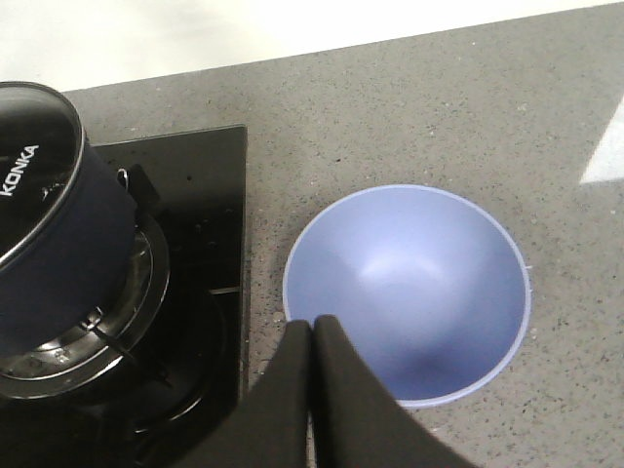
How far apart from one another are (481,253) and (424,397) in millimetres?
113

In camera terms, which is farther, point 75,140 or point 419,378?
point 419,378

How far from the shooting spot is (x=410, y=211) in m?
0.350

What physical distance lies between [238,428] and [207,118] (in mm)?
480

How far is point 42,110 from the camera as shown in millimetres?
307

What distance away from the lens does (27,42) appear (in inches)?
19.69

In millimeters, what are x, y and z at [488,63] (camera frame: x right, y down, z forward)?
(182, -168, 504)

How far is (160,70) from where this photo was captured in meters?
0.554

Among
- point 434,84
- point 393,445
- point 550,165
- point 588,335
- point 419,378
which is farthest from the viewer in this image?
point 434,84

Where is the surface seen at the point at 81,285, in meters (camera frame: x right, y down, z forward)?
(-0.144, 0.038, 0.295)

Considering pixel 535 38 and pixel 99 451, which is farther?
pixel 535 38

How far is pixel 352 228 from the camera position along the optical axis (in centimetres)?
35.1

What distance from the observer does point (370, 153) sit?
1.501 ft

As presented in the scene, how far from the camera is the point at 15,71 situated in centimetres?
52.6

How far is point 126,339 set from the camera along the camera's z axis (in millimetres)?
367

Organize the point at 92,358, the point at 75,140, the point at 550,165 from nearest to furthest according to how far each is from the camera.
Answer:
1. the point at 75,140
2. the point at 92,358
3. the point at 550,165

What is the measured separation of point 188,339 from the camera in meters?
0.369

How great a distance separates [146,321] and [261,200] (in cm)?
14.5

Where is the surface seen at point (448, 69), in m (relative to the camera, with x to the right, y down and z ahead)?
(0.140, -0.163, 0.507)

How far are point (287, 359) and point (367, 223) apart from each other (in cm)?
26.7

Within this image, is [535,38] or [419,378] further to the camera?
[535,38]

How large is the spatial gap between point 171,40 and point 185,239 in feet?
0.787

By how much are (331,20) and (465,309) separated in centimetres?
35.8
